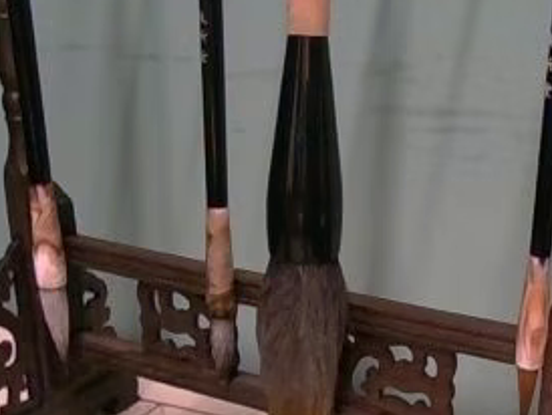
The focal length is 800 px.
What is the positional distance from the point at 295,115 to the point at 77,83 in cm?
24.5

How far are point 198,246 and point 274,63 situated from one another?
0.12 meters

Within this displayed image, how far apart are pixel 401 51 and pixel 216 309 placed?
0.497 feet

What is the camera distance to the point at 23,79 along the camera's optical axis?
325 mm

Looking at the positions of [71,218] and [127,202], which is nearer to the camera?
[71,218]

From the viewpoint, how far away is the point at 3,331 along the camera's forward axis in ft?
1.25

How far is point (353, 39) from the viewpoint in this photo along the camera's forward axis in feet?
1.25

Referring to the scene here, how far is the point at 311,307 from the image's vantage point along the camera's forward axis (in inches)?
10.42

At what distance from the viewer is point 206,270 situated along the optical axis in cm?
30.3

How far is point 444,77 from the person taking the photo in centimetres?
36.3

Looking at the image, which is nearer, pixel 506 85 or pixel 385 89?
pixel 506 85

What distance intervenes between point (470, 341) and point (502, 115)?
13.1cm

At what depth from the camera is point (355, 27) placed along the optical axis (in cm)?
37.8

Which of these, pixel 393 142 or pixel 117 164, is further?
pixel 117 164

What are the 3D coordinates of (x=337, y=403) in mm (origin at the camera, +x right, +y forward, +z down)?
(23, 296, 74)

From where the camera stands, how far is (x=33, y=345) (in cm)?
37.4

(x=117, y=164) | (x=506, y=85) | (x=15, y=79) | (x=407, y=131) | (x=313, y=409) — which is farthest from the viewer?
(x=117, y=164)

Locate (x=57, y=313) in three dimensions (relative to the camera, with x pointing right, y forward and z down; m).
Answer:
(-0.091, 0.350, 0.045)

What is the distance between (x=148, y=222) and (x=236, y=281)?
0.564 ft

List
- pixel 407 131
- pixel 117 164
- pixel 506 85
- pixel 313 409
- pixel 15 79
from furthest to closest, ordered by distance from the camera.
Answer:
pixel 117 164 > pixel 407 131 > pixel 506 85 > pixel 15 79 > pixel 313 409

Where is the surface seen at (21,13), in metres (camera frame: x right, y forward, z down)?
(-0.092, 0.319, -0.071)

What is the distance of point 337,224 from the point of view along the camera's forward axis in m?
0.27

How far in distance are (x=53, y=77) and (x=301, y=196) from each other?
10.32 inches
